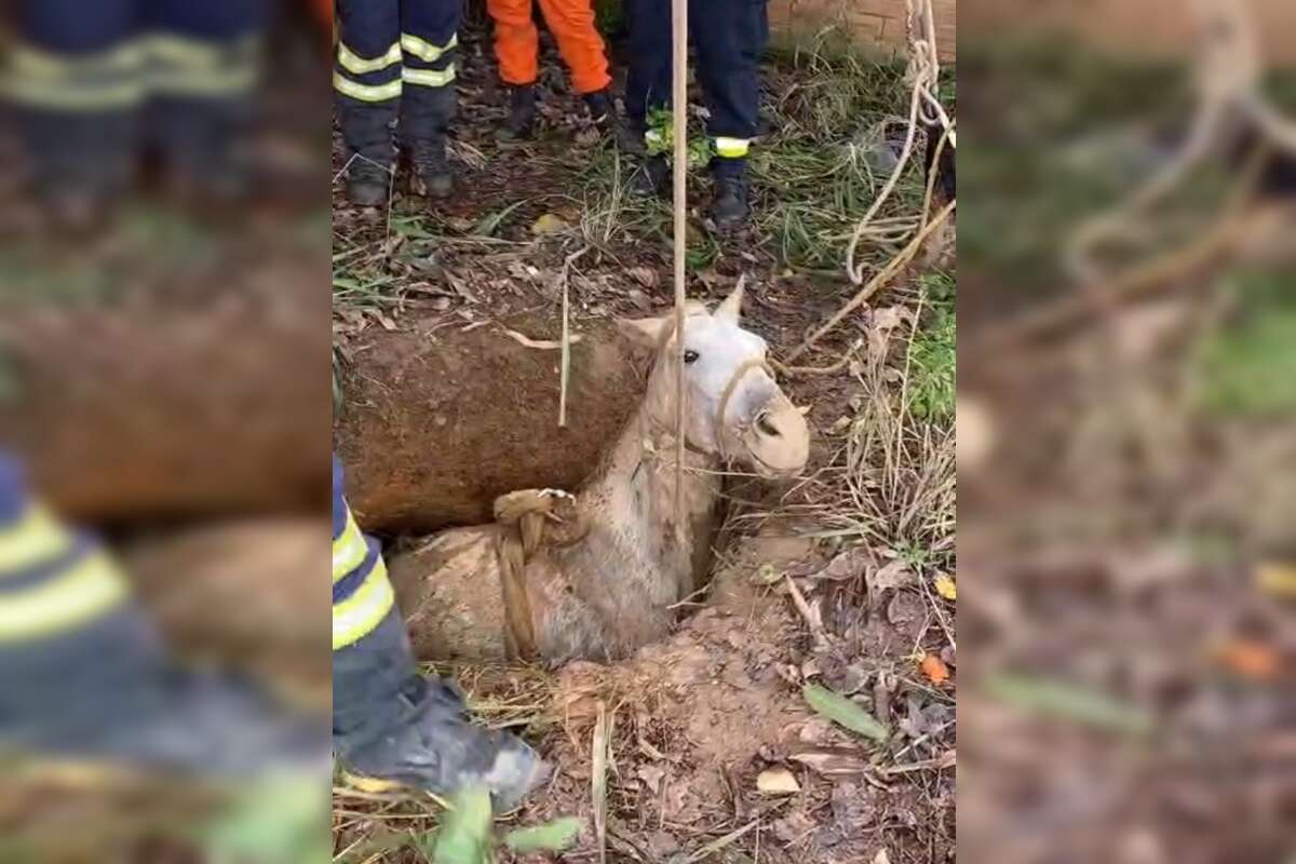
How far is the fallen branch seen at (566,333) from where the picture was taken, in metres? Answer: In this image, the depth of the fallen branch seen at (566,333) is roughly 4.033m.
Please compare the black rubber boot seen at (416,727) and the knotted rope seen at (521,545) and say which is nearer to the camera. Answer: Checking the black rubber boot seen at (416,727) against the knotted rope seen at (521,545), the one with less depth is the black rubber boot.
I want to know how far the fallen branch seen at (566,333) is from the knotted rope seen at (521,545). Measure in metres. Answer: The segment joining the fallen branch seen at (566,333) and the knotted rope seen at (521,545) has a length of 0.561m.
